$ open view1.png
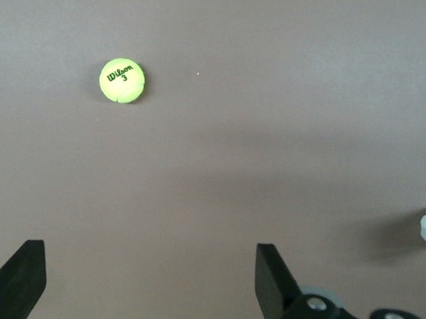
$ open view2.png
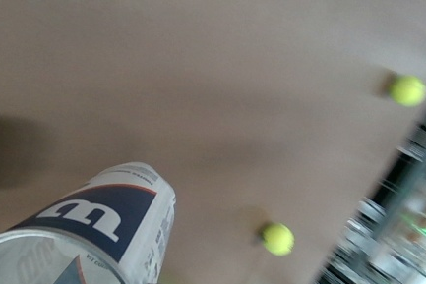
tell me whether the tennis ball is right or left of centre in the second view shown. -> Right.
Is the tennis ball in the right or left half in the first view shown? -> Left.
